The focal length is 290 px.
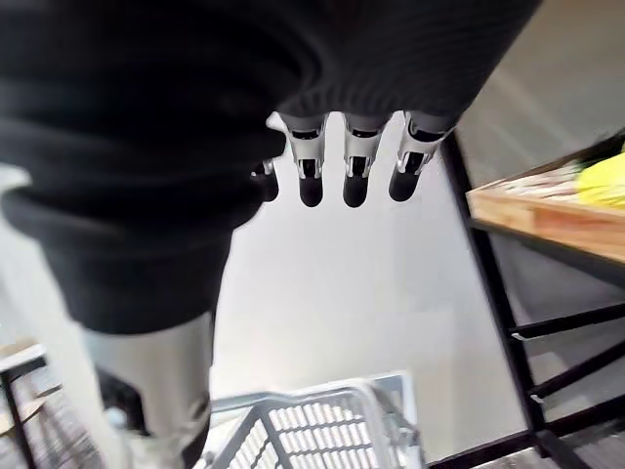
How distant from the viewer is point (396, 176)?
16.6 cm

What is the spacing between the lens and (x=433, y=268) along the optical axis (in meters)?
0.716

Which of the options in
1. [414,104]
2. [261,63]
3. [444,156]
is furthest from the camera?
[444,156]

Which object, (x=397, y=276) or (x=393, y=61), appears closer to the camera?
(x=393, y=61)

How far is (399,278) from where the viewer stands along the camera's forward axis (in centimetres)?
72.3

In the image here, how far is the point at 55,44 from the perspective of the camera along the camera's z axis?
0.128ft

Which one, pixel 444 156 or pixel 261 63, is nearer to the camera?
pixel 261 63

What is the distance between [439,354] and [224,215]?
0.815m

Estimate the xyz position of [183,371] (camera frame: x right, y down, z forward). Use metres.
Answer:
(-0.027, 0.028, 0.066)

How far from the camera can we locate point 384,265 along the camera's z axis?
0.721m

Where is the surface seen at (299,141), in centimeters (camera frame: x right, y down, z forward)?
(-0.3, -5.1, 14.4)

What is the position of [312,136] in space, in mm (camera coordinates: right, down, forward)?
(3, -53, 142)

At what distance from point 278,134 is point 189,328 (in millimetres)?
47

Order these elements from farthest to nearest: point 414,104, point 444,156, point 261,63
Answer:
point 444,156 → point 414,104 → point 261,63

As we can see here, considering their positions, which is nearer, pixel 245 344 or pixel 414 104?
pixel 414 104

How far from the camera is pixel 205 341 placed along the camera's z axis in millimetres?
69

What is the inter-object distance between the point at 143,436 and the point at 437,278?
0.746 metres

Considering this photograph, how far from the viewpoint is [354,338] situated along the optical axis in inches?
29.40

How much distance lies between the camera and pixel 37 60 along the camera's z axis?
40mm

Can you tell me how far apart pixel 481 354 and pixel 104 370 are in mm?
864

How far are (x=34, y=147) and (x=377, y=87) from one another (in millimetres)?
69

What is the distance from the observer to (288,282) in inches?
28.95

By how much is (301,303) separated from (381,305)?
0.199 meters
